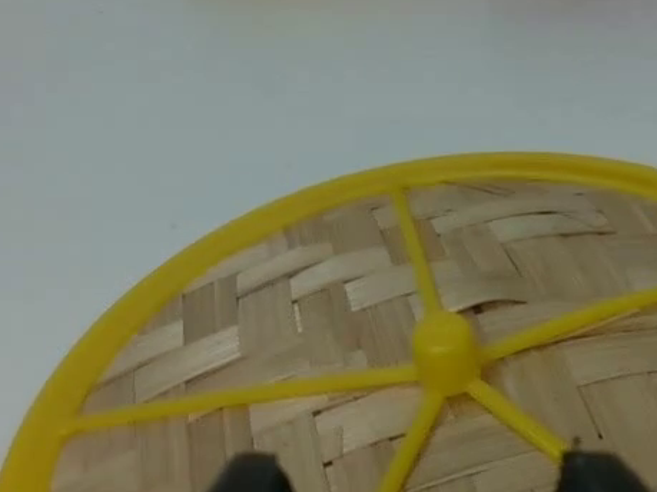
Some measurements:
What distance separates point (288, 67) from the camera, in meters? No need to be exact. 0.45m.
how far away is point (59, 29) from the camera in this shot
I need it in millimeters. 502mm.
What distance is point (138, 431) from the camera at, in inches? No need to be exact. 12in.
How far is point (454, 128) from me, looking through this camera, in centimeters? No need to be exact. 41cm.
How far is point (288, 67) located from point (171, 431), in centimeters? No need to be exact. 18cm.
